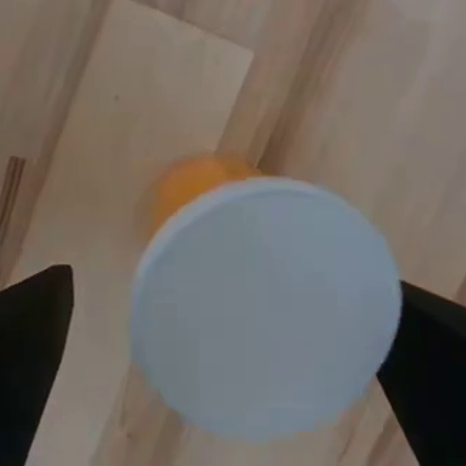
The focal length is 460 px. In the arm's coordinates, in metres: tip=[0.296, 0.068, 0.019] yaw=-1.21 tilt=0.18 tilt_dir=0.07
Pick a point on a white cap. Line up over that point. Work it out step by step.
White cap: at (265, 320)
Where the gripper would land: (223, 294)
Gap right in the image ≈ 0.002 m
Gap up in the image ≈ 0.008 m (measured in the arm's xy plane; from this camera angle, the point appears below the landing spot)
Image right, in the arm's axes = (cos(yaw), sin(yaw)) = (cos(-1.21), sin(-1.21)) = (0.353, -0.936)
Image up, in the arm's axes = (-sin(yaw), cos(yaw)) = (0.936, 0.353)
Move = gap right × image right + gap up × image up = 0.002 × (0.353, -0.936) + 0.008 × (0.936, 0.353) = (0.008, 0.001) m
Goal = tip + move = (0.296, 0.068) + (0.008, 0.001) = (0.304, 0.069) m
Distance to move = √(0.008² + 0.001²) = 0.008 m
Lined up already (within 0.02 m)? 0.008 < 0.02, so yes
